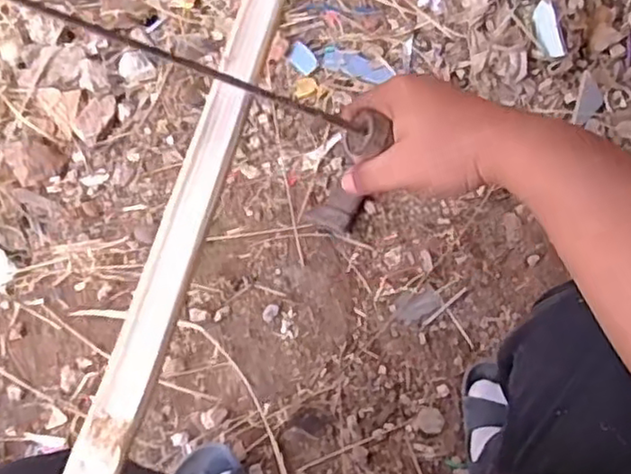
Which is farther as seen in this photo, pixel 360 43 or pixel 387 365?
pixel 360 43

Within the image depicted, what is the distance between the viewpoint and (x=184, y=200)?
1.287 ft

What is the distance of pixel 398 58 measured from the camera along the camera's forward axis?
1.002 meters

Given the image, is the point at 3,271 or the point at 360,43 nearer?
the point at 3,271

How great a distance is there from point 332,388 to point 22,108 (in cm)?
59.9

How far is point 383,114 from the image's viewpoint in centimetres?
42.0

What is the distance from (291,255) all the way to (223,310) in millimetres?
114

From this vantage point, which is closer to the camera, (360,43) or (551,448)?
(551,448)

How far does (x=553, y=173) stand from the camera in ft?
1.164

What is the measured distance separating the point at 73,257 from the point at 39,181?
0.123m

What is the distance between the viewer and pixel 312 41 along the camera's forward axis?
1.030 meters

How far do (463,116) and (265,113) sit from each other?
634mm

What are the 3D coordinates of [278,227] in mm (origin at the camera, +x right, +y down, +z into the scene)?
(-46, -13, 926)

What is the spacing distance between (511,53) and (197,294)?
1.841 ft

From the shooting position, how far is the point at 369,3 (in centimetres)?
104.1

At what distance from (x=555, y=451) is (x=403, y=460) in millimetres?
414

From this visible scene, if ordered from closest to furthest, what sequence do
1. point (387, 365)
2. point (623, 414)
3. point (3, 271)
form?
point (623, 414) → point (387, 365) → point (3, 271)

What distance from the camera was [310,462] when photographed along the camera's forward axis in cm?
78.2

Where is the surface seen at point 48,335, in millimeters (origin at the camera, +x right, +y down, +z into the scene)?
(-331, 124, 884)

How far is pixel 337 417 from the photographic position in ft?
2.627

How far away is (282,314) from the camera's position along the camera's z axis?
2.843 feet

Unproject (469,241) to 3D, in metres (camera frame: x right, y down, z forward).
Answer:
(0.213, 0.007, 0.879)

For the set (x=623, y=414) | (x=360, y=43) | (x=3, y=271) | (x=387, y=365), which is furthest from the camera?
(x=360, y=43)
